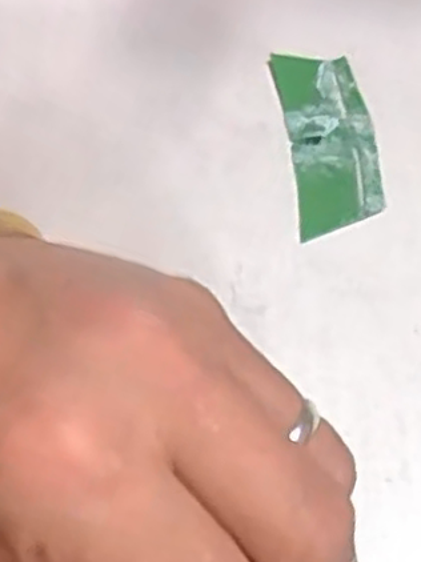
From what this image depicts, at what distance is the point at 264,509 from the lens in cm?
15.6

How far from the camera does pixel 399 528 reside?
20.9 centimetres

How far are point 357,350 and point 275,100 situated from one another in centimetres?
9.6

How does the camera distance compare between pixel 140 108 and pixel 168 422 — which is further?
pixel 140 108

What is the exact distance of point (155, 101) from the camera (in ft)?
0.962

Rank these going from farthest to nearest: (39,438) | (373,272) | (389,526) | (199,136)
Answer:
(199,136), (373,272), (389,526), (39,438)

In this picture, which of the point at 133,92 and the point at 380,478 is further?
the point at 133,92

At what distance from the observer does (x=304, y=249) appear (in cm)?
25.3

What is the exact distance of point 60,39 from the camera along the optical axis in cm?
31.7

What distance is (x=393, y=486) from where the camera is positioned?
214 mm

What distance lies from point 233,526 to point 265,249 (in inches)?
4.35

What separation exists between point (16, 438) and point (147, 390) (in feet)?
0.074

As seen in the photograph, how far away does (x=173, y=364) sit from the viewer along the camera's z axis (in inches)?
6.19

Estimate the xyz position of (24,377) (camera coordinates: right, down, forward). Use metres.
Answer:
(-0.031, 0.016, 0.152)

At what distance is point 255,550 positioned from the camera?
16.0cm

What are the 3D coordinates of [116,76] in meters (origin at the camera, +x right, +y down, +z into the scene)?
(-0.034, -0.073, 0.305)

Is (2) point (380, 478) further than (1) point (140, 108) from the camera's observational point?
No

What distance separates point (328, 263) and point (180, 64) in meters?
0.104

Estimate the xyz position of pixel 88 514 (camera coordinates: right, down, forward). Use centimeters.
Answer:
(-1.9, 3.8, 14.6)

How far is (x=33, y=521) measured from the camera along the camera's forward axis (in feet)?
0.483

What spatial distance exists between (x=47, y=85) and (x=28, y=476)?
18.9cm

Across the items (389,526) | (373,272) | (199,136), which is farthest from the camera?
(199,136)

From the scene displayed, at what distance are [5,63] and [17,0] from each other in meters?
0.032
